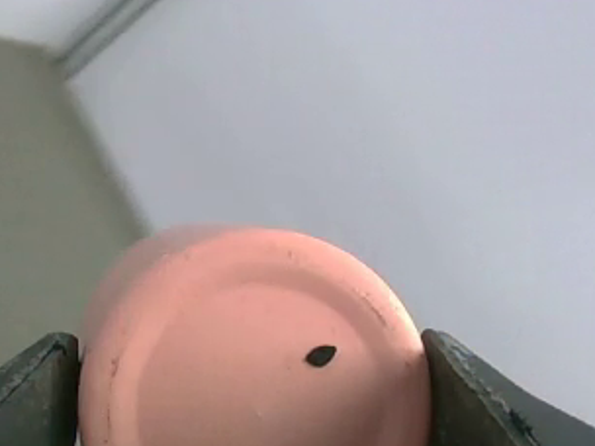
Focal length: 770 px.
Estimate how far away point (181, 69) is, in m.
0.866
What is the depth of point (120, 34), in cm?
89.5
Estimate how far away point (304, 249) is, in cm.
13.1
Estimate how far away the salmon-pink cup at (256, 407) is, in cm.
13.1
